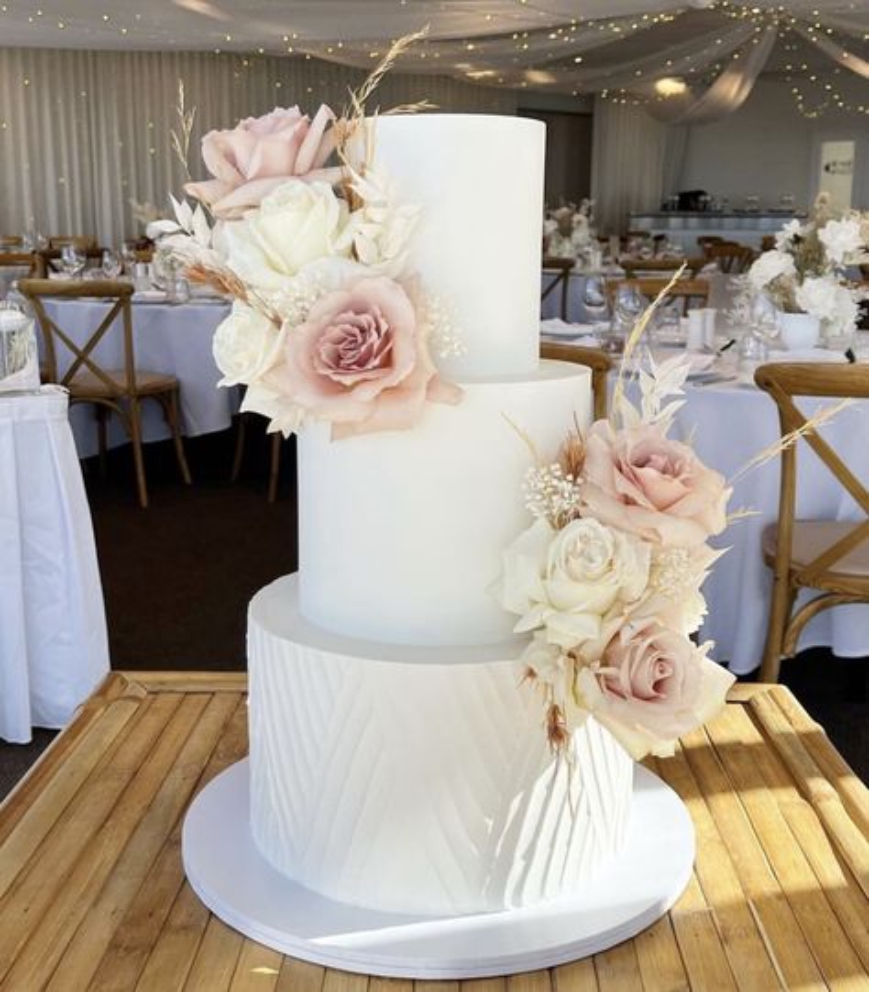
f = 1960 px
Determine whether the white cake board is positioned at a distance of less than 2.5 metres from the camera. Yes or no? yes
Find the depth of the baby's breath sprig located at [552, 494]. (Unit: m) about 1.22 metres
How much distance separates the camera from the floral arrangement on cake located at [620, 573], in m? about 1.18 metres
how far away is the three tier wedding cake located at [440, 519] from the camera in this shot
(Unit: m) about 1.25 metres
What's the camera's distance to the bottom tier of cake located at [417, 771], in m? about 1.25 metres
